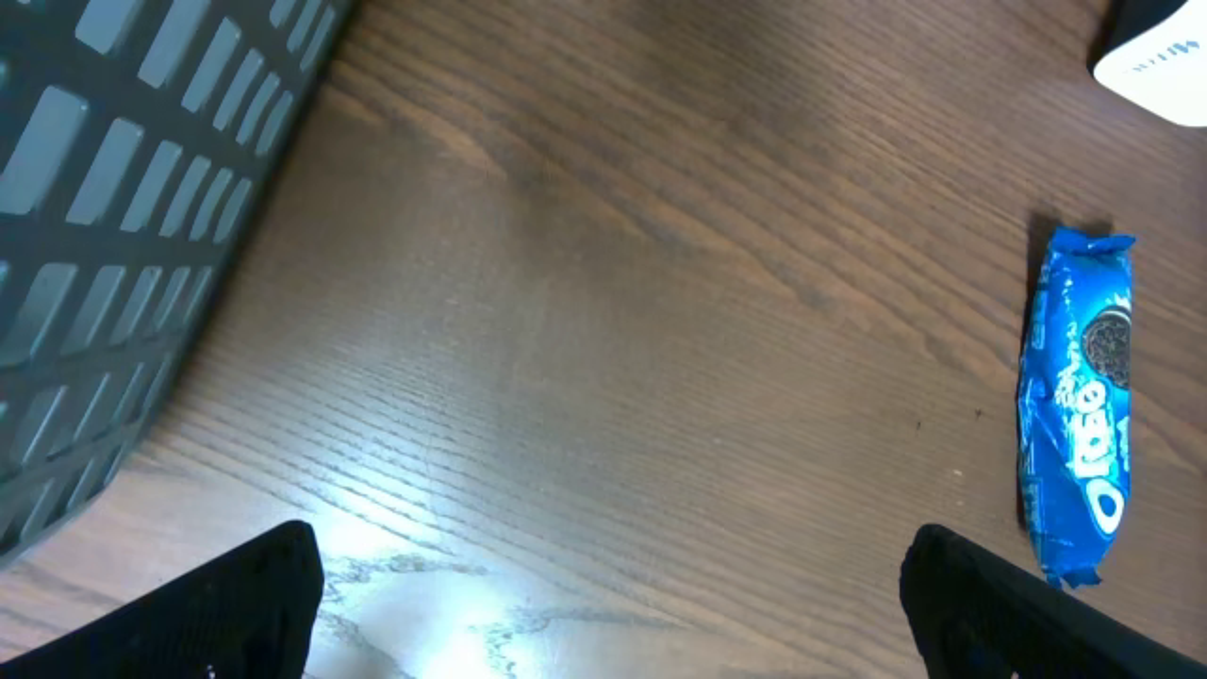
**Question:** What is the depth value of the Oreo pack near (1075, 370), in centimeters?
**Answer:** 33.3

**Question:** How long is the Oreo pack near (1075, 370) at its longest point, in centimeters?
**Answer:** 20.3

